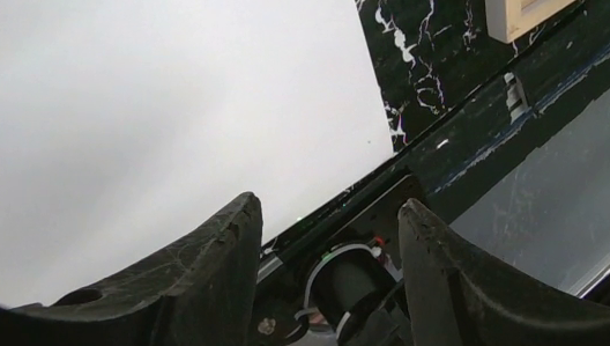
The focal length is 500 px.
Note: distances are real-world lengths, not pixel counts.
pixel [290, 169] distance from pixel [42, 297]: 0.169 meters
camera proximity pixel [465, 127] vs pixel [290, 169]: pixel [290, 169]
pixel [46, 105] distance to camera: 0.248 meters
